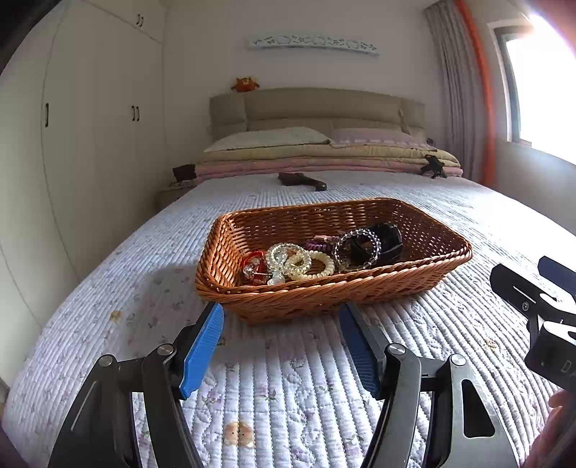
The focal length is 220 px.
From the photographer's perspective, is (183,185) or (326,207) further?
(183,185)

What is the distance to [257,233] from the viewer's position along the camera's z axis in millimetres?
316

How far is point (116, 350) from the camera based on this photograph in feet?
0.53

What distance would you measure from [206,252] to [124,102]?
164.6cm

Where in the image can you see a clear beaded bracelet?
[356, 248]

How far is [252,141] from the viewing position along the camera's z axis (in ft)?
3.75

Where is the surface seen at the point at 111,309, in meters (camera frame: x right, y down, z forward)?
(-0.222, 0.082, 0.217)

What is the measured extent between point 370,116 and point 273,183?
1.33 metres

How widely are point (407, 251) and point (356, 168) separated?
3.187 feet

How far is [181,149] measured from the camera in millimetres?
1714

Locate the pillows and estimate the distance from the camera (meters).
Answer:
(270, 139), 1.149 meters

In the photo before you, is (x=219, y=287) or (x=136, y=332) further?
(x=136, y=332)

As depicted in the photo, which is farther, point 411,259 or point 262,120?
point 262,120

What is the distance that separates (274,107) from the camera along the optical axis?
1483 millimetres

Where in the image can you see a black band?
(387,241)

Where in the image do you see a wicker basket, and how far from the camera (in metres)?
(425, 230), 0.258 metres

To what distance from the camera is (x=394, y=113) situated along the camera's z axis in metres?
1.50

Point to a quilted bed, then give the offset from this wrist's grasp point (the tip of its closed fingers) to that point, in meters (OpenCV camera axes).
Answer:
(288,396), offset (0.004, 0.074, 0.004)

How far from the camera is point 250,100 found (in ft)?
4.78

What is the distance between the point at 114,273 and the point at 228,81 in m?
1.88

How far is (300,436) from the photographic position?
0.11 meters

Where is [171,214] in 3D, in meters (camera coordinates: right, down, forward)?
(-0.312, -0.090, 0.565)
